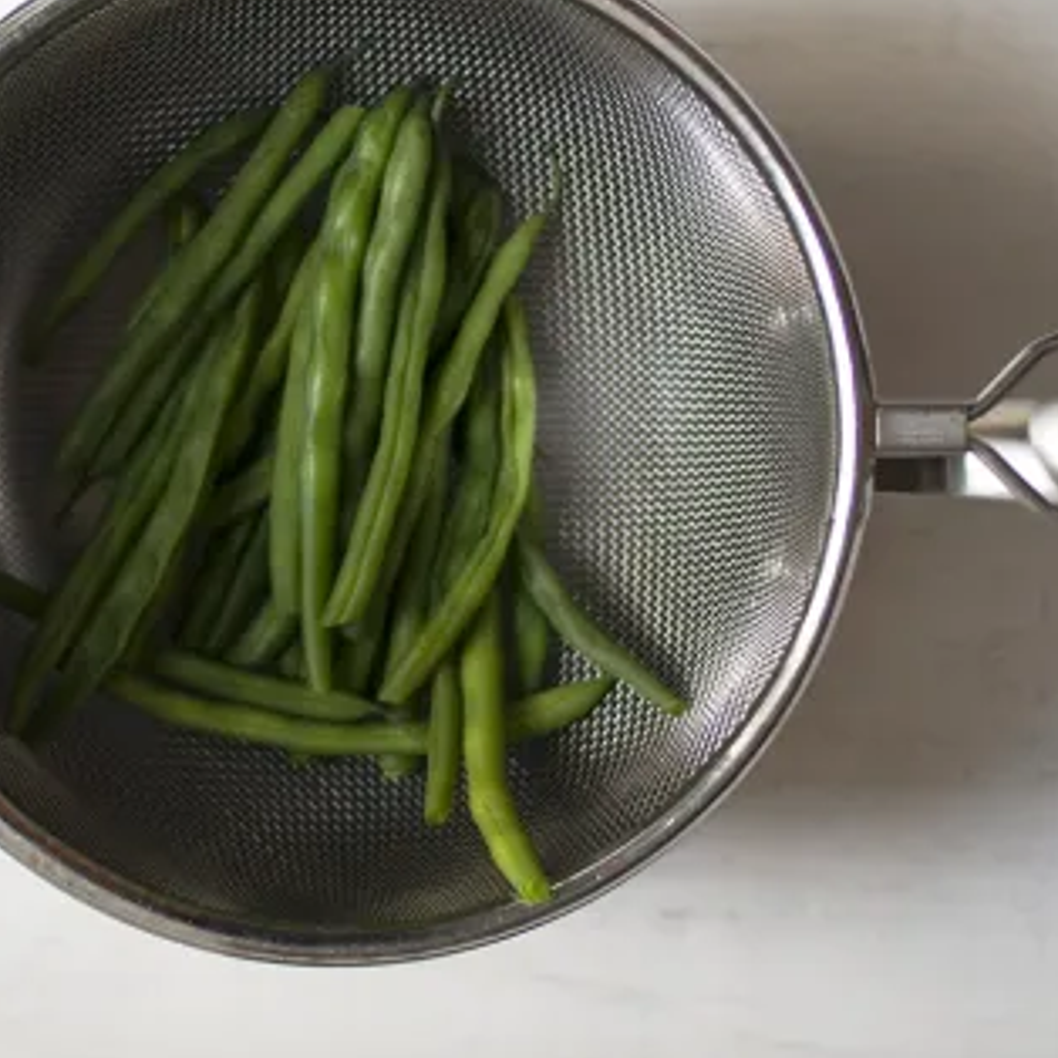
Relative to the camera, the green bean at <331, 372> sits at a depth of 55.1cm.
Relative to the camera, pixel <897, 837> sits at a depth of 59.2cm.
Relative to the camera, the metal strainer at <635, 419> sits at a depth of 58.4cm.
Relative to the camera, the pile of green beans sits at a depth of 54.9cm.
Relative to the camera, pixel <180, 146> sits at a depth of 57.6cm.
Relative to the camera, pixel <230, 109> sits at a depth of 57.4cm.
